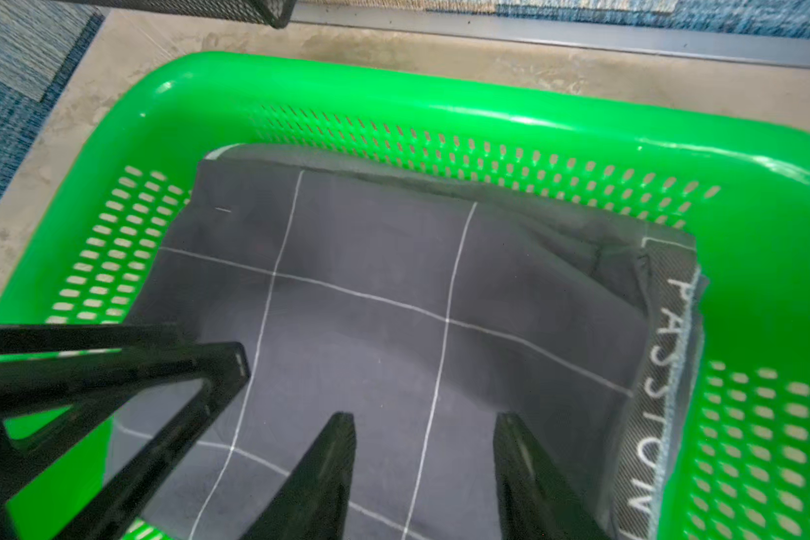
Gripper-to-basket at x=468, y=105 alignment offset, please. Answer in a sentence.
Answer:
The move is 0.7 inches to the right and 2.9 inches up.
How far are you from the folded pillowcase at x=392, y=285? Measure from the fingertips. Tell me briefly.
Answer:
The gap is 3.0 inches.
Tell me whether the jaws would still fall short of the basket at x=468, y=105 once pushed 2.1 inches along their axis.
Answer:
yep
